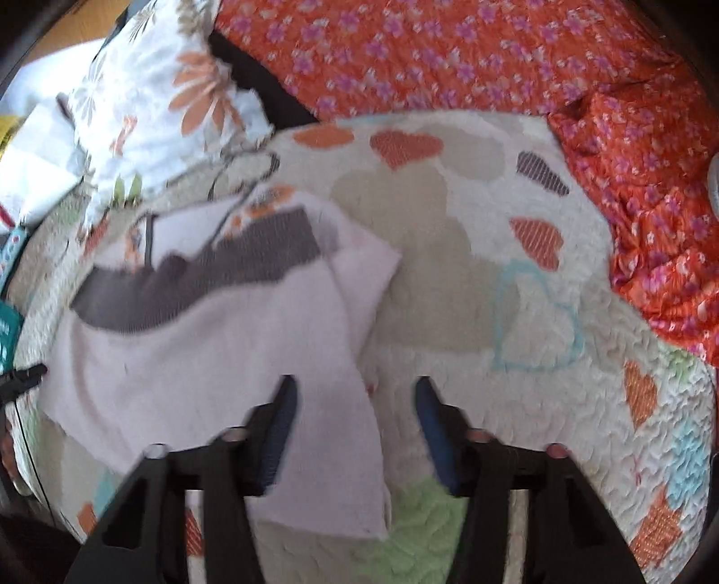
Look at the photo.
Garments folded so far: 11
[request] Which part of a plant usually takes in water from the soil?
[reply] The roots.
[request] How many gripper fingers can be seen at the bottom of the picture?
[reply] Two.
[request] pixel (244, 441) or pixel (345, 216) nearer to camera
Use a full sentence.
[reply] Depth-wise, of pixel (244, 441) and pixel (345, 216), the nearer is pixel (244, 441).
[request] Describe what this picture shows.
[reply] A gripper is held above a bed with a heart-patterned quilt, a pale pink garment with a grey band, a floral pillow and a red flowered cloth.
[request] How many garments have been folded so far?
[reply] 11 garments.
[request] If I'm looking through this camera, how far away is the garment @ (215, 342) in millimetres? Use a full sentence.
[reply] The z-distance from the camera to the garment @ (215, 342) is 171 millimetres.
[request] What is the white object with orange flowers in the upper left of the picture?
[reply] It is a pillow with a floral print.
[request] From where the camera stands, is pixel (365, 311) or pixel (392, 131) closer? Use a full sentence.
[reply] Comparing pixel (365, 311) and pixel (392, 131), the smaller distance from the camera belongs to pixel (365, 311).
